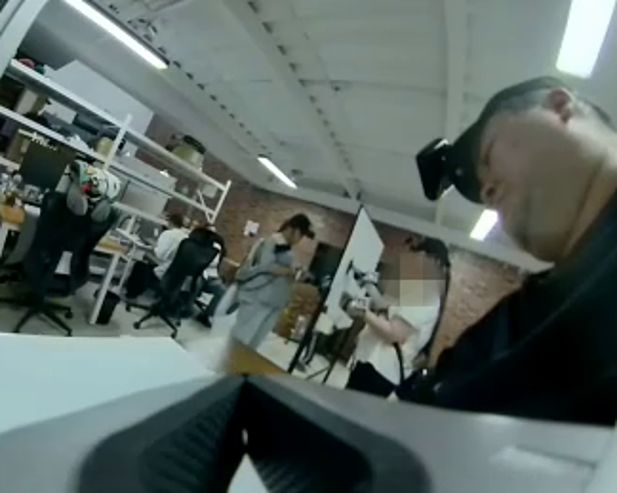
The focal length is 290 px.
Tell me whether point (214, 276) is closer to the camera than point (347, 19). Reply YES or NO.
NO
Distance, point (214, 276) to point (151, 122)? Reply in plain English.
Somewhere around 3.52 metres.
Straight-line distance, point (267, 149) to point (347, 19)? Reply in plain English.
Looks like 3.04 metres.
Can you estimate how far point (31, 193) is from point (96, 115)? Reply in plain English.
approx 1.12 metres
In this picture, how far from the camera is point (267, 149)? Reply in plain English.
Maybe 4.65 metres.
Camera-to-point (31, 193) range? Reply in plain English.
Roughly 1.59 metres from the viewpoint.
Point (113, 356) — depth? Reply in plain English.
0.30 metres.
